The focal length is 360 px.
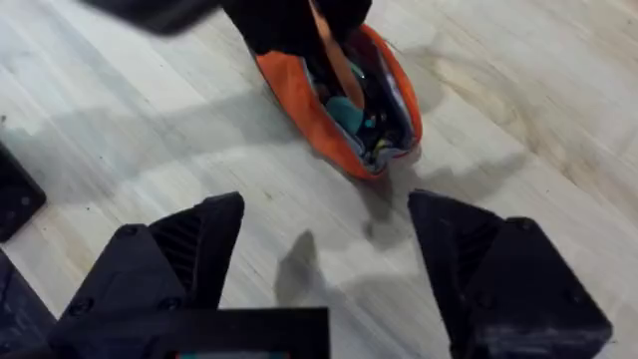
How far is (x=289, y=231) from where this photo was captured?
14.47 inches

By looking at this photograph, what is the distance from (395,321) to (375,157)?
15.5cm

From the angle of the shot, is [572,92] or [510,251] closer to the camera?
[510,251]

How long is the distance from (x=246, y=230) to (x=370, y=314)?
0.146 m

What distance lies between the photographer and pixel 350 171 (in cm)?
31.0

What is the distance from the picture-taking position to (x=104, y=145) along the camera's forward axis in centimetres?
40.6

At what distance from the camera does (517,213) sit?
1.149ft

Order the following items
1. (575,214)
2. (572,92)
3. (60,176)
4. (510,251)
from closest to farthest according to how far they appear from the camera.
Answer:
(510,251) < (575,214) < (572,92) < (60,176)

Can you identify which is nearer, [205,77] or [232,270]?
[232,270]

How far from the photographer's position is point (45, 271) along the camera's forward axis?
383 mm

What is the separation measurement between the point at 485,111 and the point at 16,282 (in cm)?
52.1

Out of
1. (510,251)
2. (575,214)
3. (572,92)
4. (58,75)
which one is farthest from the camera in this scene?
(58,75)

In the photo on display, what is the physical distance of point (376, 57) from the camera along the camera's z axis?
1.011 feet

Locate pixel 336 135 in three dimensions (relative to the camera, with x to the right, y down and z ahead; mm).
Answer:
(11, -34, 316)

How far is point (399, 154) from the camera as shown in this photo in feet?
1.143

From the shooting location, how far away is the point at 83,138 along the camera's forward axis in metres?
0.410

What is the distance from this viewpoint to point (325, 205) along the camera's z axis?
1.212 feet

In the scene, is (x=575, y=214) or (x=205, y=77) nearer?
(x=575, y=214)

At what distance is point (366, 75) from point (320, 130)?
84 millimetres

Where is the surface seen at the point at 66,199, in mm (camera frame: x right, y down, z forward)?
(-280, 28, 397)

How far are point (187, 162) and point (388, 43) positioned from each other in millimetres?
253

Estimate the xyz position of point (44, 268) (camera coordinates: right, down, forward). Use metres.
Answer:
(-0.294, 0.100, 0.384)

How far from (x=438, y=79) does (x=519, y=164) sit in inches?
4.67
